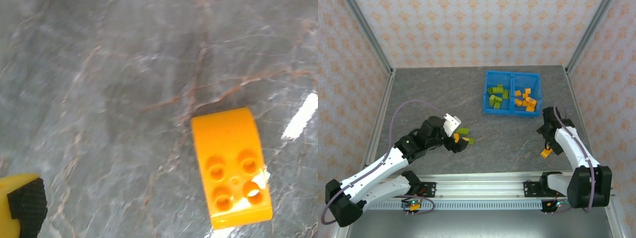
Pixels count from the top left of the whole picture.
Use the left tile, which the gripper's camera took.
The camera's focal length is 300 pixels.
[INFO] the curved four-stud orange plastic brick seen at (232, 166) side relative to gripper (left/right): right
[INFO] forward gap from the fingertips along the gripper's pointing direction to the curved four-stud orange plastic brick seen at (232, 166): 0.043m
